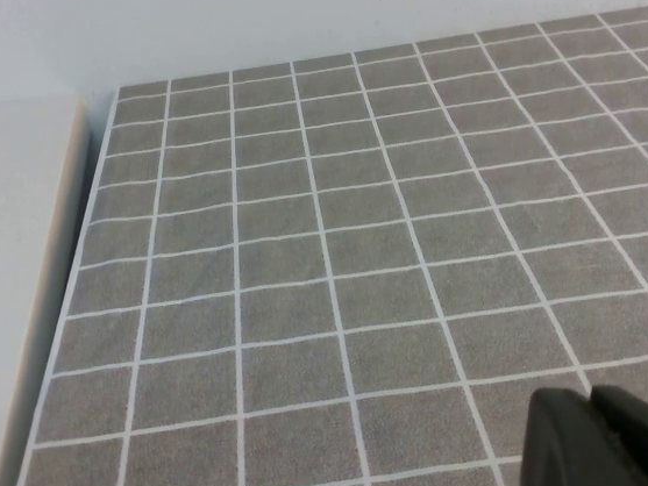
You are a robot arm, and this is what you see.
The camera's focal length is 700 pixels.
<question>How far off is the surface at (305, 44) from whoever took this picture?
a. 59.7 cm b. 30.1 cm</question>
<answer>a.</answer>
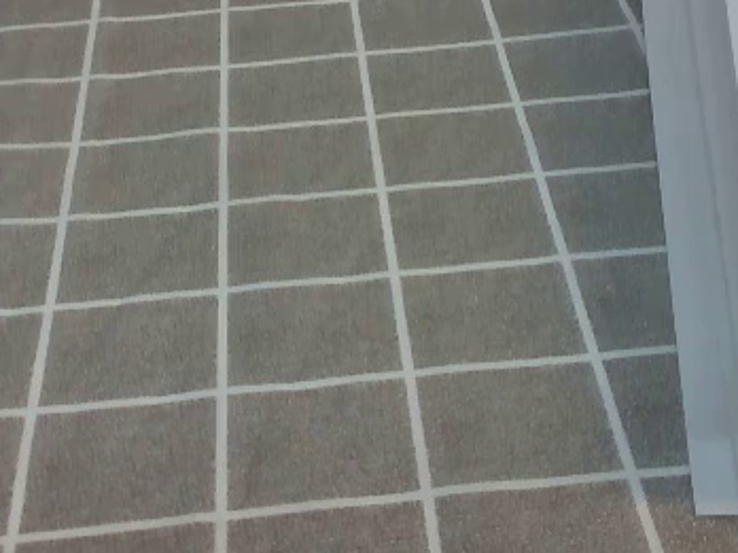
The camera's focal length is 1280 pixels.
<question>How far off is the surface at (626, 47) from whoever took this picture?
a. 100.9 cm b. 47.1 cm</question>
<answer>b.</answer>
